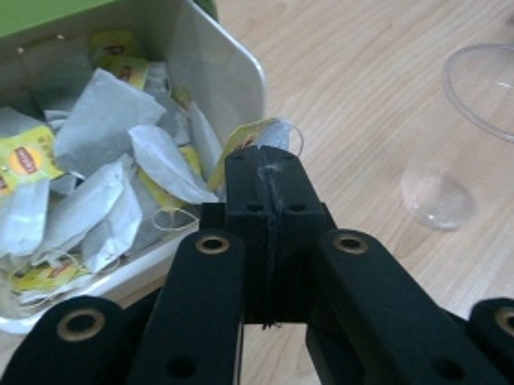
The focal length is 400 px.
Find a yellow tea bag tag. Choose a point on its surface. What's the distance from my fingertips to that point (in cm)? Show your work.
Where the fingertips would meet: at (257, 190), depth ~ 11.2 cm
Yellow tea bag tag: at (13, 163), depth ~ 20.0 cm
Forward = object depth - fingertip depth = 20.0 - 11.2 = 8.8 cm
Right of the fingertips ~ -11.4 cm
Down from the fingertips ~ -0.9 cm
Total distance = sqrt(forward**2 + right**2 + down**2) = sqrt(8.8**2 + (-11.4)**2 + (-0.9)**2) = 14.4 cm
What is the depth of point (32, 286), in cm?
18.7
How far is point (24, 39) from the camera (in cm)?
22.6
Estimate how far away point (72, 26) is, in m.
0.23
